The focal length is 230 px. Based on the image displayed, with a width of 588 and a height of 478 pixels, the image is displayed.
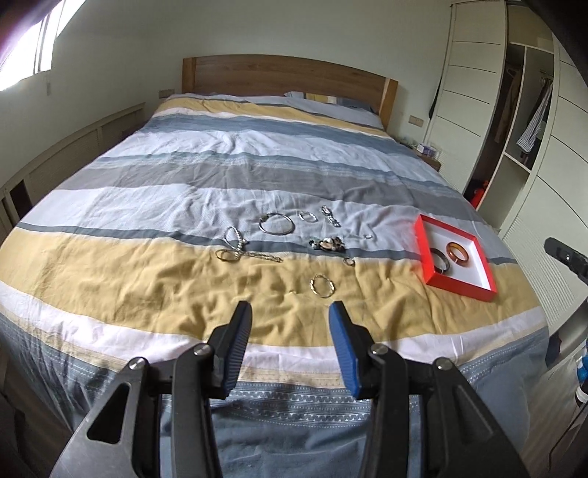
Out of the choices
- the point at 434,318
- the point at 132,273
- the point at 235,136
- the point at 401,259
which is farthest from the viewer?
the point at 235,136

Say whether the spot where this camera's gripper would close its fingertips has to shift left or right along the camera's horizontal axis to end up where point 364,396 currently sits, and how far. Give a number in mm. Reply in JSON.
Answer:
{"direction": "right", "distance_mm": 25}

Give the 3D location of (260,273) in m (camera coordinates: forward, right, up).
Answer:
(0.349, -0.047, -0.039)

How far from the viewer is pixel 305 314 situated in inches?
11.89

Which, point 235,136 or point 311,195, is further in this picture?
point 235,136

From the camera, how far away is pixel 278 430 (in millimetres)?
190

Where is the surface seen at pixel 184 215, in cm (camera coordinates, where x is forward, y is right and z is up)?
(42.2, -21.7, 6.6)

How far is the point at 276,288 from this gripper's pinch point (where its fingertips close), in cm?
20.6

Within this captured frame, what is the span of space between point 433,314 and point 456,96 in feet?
6.802

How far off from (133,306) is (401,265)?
47.8 cm

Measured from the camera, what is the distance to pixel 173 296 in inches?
11.33

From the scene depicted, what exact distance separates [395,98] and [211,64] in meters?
1.647

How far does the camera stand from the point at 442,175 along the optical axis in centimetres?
161.4

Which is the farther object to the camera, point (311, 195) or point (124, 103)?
point (124, 103)

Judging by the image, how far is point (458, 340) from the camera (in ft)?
0.927

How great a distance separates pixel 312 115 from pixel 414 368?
1.582 metres

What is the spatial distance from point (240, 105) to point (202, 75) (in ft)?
2.130

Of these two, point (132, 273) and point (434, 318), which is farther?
point (434, 318)

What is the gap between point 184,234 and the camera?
1.268 feet

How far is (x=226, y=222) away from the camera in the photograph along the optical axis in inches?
16.92

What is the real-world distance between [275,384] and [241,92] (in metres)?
1.971

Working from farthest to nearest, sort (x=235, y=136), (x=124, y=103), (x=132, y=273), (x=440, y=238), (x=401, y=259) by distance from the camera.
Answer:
(x=124, y=103) > (x=235, y=136) > (x=440, y=238) > (x=401, y=259) > (x=132, y=273)

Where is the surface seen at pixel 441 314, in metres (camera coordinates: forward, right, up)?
(0.335, 0.275, -0.122)

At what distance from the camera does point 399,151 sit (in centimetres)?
107.5

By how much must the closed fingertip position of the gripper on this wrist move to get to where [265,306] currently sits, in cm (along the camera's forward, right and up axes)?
(17.4, -3.5, -4.6)

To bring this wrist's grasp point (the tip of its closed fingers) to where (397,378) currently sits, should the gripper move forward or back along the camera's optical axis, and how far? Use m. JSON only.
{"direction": "back", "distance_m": 0.071}

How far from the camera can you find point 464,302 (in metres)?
0.365
